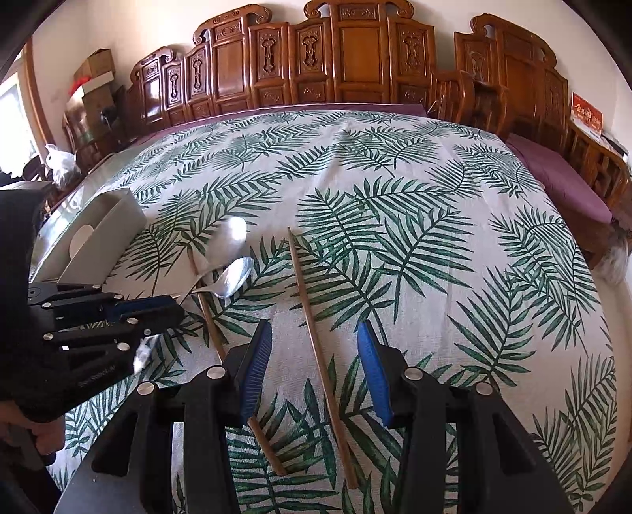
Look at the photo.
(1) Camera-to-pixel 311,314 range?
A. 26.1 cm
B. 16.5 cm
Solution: B. 16.5 cm
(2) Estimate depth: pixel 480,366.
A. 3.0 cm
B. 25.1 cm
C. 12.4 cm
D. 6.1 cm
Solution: C. 12.4 cm
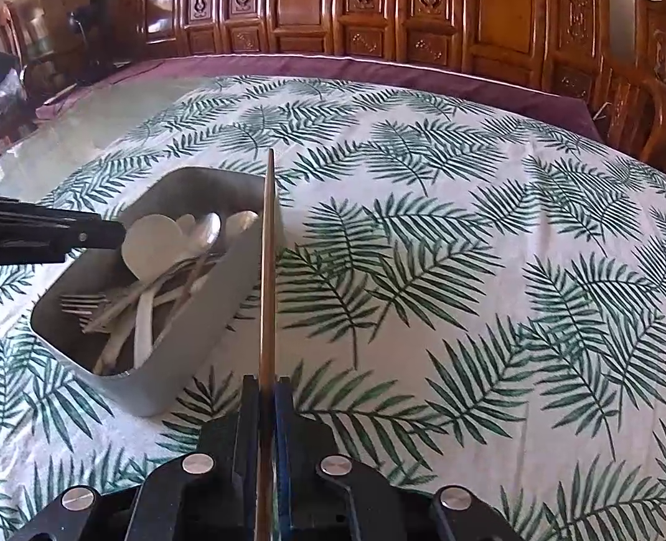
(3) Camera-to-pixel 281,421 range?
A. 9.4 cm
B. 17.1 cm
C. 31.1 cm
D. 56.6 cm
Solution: A. 9.4 cm
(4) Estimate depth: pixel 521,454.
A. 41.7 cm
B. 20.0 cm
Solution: B. 20.0 cm
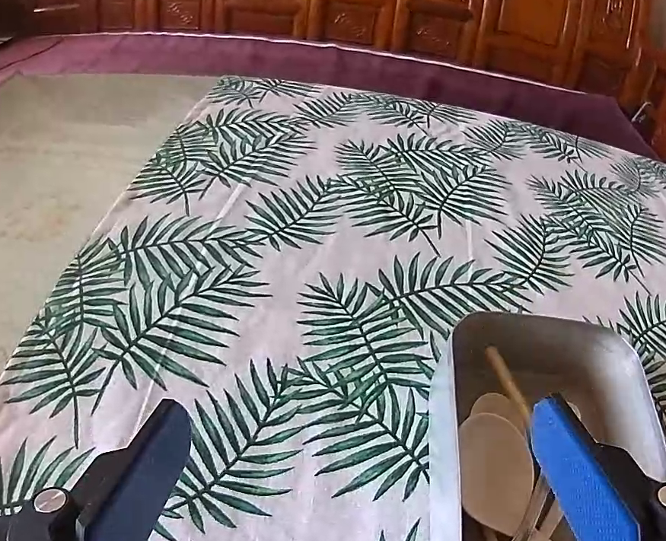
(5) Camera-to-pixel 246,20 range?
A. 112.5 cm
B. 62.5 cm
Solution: A. 112.5 cm
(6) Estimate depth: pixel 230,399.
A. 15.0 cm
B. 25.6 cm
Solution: B. 25.6 cm
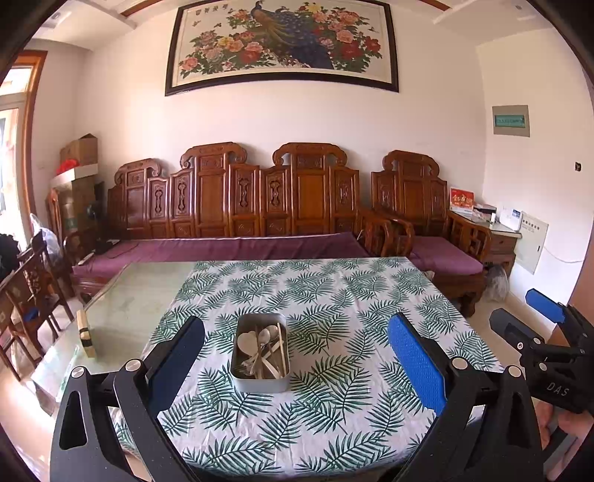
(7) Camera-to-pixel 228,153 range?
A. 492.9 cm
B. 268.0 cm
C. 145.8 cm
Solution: C. 145.8 cm
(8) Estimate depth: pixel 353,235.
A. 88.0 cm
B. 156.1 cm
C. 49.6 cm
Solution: B. 156.1 cm
